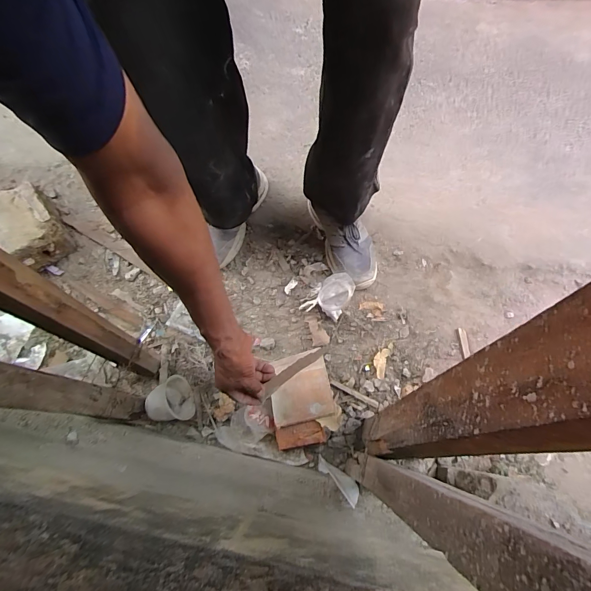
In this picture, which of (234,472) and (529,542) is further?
(234,472)

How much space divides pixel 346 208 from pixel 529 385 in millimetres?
526

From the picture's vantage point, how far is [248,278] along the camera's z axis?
0.829 metres

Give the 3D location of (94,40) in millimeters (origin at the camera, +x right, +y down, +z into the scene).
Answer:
(-136, -173, 233)

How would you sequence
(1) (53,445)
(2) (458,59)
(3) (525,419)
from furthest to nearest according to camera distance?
(2) (458,59)
(1) (53,445)
(3) (525,419)

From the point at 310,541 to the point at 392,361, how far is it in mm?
387

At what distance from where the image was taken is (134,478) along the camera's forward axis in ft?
1.757

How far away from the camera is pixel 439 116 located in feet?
3.224

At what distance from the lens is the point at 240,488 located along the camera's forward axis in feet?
1.817

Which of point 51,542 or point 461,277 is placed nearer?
point 51,542

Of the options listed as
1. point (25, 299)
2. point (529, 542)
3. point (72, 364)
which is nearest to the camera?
point (529, 542)

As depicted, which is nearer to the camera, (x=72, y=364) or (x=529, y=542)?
(x=529, y=542)

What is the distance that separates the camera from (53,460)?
542mm

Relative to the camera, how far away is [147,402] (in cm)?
66.9

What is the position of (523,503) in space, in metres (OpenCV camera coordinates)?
(0.325, 0.297, 0.491)

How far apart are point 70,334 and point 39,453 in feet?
0.660

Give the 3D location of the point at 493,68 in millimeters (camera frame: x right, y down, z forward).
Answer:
(603, -691, 1048)

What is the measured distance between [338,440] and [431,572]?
0.268 m

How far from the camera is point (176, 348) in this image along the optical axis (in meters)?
0.738

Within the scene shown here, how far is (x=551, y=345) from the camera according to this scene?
0.186 m

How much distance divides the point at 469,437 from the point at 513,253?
0.728 metres

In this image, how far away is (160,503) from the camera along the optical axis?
467 millimetres

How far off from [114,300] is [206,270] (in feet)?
1.634
